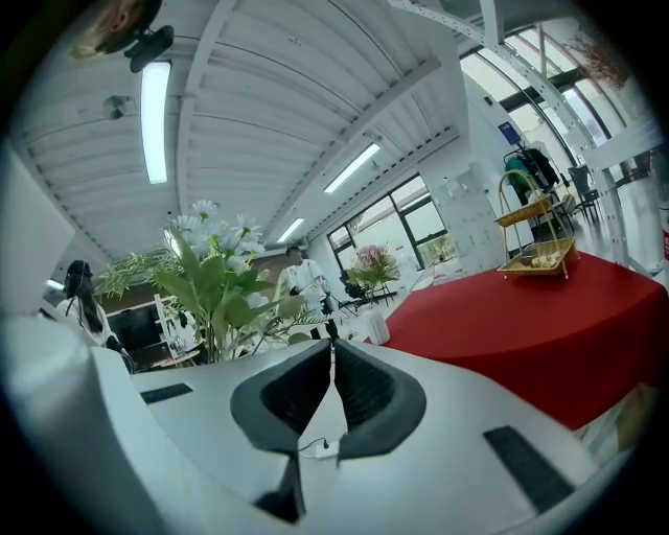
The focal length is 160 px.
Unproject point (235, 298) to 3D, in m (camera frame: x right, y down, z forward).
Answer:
(-0.082, 0.028, 0.116)

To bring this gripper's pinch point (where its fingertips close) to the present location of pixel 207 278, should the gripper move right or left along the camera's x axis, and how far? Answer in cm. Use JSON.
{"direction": "left", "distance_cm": 10.0}

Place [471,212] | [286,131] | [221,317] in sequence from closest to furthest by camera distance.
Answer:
[221,317], [286,131], [471,212]

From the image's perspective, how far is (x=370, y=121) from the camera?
5.310 ft

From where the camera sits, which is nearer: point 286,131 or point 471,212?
point 286,131

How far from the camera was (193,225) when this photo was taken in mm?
126

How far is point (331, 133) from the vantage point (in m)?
1.870

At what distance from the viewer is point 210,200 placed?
207.4cm

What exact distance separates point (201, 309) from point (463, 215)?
3496 mm

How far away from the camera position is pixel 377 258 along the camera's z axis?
43.5 cm

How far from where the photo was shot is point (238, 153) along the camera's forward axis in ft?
5.193

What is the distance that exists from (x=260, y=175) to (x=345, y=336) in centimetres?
296.1

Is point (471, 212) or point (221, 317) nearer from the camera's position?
point (221, 317)

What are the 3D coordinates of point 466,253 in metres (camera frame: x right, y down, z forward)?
(2.470, -0.217, 2.447)

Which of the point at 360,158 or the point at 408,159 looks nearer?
the point at 360,158

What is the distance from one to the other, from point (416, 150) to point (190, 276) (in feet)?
13.664

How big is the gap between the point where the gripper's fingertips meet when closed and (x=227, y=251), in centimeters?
12.7

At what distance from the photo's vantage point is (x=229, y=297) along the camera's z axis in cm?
11.7

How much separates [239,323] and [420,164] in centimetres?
412.9

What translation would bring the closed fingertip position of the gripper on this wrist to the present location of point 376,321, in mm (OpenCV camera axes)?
(133, 118, 346)

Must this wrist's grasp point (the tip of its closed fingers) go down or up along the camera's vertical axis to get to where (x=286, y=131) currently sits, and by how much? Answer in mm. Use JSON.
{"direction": "up", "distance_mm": 1748}

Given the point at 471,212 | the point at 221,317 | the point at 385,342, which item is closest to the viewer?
the point at 221,317

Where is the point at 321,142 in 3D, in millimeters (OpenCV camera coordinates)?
(-200, -1816, 1988)

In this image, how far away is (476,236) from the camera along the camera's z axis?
2.286m

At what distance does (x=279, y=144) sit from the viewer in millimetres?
1759

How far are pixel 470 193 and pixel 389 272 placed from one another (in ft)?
10.394

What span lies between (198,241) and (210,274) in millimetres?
46
